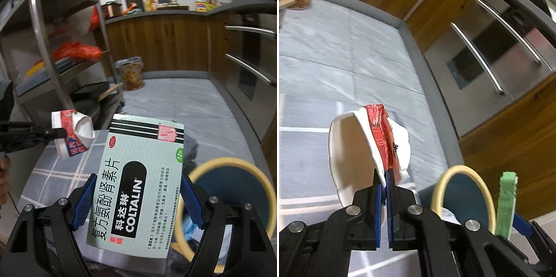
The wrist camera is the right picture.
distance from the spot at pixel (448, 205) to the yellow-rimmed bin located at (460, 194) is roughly 0.065 meters
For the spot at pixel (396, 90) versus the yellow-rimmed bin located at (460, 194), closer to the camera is the yellow-rimmed bin located at (460, 194).
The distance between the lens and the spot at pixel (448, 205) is 0.556 meters.
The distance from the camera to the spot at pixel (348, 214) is 0.073 meters.
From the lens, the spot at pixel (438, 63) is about 0.964 meters away.
